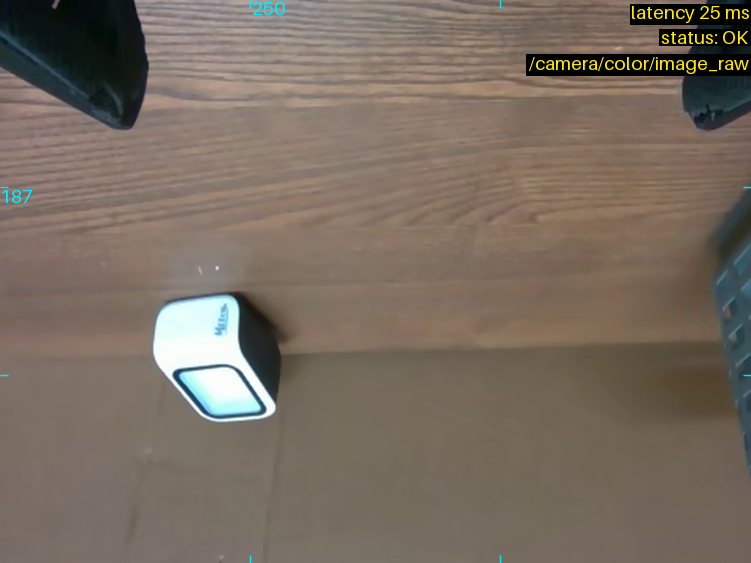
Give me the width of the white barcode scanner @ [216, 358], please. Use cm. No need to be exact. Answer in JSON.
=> {"value_cm": 12}
